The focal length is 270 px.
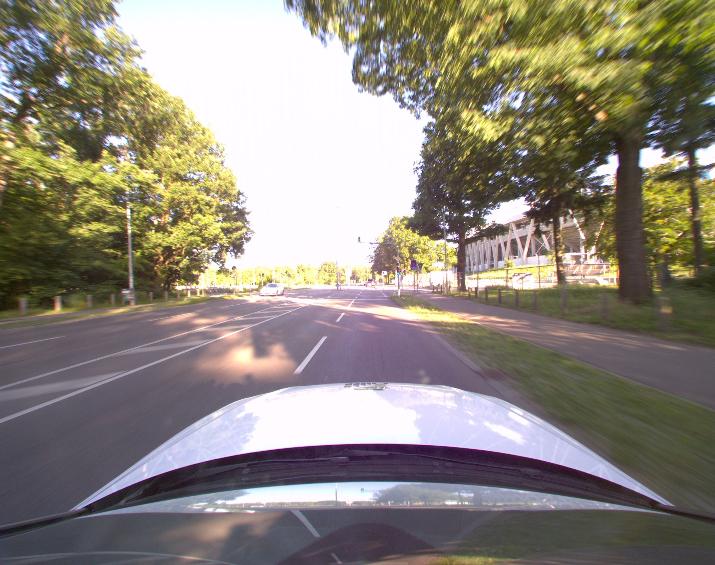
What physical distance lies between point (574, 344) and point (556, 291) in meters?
13.0

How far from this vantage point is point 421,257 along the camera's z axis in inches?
2984

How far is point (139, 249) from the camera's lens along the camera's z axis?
2365cm

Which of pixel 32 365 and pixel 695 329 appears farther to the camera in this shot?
pixel 695 329

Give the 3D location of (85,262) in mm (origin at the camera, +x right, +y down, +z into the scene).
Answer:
(-17977, -1177, 17380)

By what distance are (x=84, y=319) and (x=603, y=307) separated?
66.3 feet

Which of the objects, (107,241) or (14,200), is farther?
(107,241)

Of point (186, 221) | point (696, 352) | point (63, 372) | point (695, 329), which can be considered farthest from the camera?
point (186, 221)

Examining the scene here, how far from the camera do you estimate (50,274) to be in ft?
52.1

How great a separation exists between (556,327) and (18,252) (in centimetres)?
2535

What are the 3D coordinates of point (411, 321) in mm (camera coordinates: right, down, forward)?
(1870, 1542, 10260)

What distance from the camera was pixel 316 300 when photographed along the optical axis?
71.0 ft

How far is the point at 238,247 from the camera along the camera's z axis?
30752mm

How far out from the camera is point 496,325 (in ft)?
27.9

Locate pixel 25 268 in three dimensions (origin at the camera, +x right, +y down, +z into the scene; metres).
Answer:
(-17.86, -0.68, 14.17)

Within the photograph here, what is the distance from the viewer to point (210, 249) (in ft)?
95.6

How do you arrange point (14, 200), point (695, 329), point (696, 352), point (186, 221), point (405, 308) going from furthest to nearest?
point (186, 221)
point (14, 200)
point (405, 308)
point (695, 329)
point (696, 352)

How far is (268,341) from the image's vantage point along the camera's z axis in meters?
6.99

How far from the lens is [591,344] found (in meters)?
5.83

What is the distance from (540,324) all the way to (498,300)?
22.1 ft

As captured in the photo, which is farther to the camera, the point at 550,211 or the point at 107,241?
the point at 550,211

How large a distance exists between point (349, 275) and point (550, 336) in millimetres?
69422

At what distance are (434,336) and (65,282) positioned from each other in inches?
847
